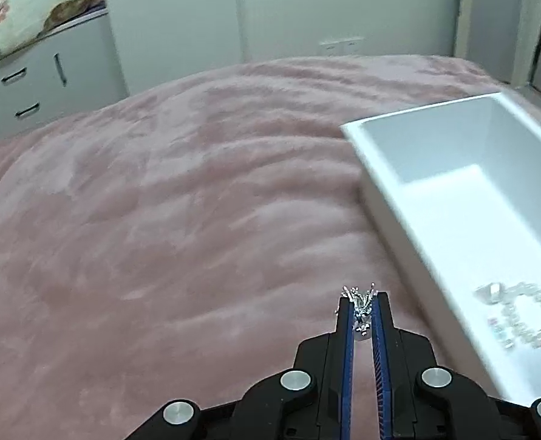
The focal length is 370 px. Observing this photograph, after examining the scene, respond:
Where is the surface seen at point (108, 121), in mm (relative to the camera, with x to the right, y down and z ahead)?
(-275, -156, 565)

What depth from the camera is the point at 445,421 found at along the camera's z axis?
63mm

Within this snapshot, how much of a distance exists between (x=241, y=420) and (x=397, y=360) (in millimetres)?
40

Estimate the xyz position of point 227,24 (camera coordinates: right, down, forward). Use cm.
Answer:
(-15.2, -57.4, 100.6)

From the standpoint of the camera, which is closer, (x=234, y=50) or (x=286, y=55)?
(x=234, y=50)

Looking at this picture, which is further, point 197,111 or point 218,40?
point 218,40

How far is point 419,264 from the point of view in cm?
27.8

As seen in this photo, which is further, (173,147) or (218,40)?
(218,40)

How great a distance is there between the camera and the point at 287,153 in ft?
1.40

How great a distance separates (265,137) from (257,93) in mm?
110

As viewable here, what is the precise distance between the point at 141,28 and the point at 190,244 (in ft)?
2.86

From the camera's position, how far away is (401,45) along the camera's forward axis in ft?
4.17

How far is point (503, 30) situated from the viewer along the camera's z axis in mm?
1234

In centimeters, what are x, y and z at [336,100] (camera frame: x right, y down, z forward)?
(8.6, -16.3, 48.7)

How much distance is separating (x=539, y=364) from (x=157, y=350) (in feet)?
1.06

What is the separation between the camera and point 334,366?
0.281 feet

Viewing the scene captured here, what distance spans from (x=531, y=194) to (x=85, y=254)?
47.6 cm

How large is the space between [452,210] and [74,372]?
1.331 ft

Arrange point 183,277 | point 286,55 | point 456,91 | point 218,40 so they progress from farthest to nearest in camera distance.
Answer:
1. point 286,55
2. point 218,40
3. point 456,91
4. point 183,277

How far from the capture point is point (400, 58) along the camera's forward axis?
580 millimetres

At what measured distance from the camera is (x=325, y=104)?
481 millimetres

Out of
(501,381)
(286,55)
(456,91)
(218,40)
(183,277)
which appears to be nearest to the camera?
(501,381)

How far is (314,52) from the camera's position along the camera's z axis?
1.24 m
